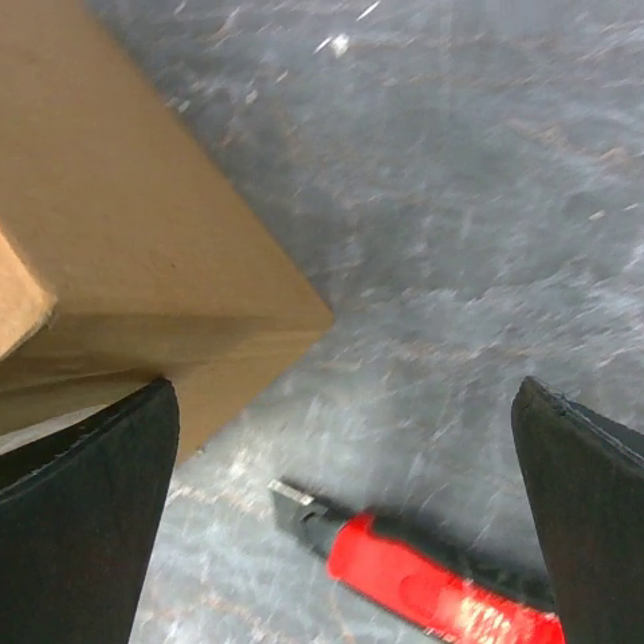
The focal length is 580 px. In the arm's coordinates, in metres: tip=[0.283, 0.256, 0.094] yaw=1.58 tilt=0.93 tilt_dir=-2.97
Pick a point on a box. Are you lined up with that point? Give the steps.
Box: at (34, 264)
Going straight down, the gripper lands at: (393, 371)
Error right in the picture ~ -0.039 m
Error up in the picture ~ 0.025 m
Picture right, in the arm's axes = (cos(yaw), sin(yaw)) = (cos(1.58), sin(1.58)) = (-0.009, 1.000)
Picture up, in the arm's axes = (-sin(yaw), cos(yaw)) = (-1.000, -0.009)
Move = error right * picture right + error up * picture up = -0.039 * (-0.009, 1.000) + 0.025 * (-1.000, -0.009) = (-0.025, -0.039) m
New position = tip + move = (0.283, 0.256) + (-0.025, -0.039) = (0.258, 0.217) m
Distance to move = sqrt((-0.025)**2 + (-0.039)**2) = 0.046 m
Lined up (within 0.02 m)? 0.046 >= 0.02, so no
